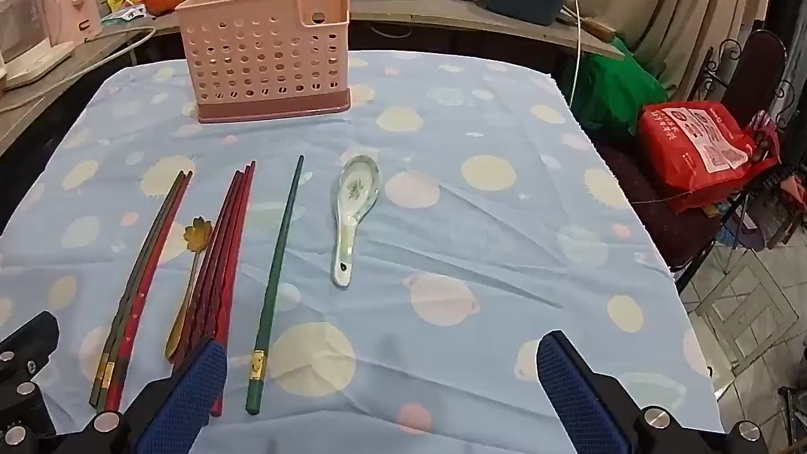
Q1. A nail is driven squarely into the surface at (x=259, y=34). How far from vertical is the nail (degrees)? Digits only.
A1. 89

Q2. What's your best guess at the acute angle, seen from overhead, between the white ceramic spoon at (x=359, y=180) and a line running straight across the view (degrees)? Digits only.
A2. 81

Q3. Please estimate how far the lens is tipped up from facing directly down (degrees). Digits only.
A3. 44

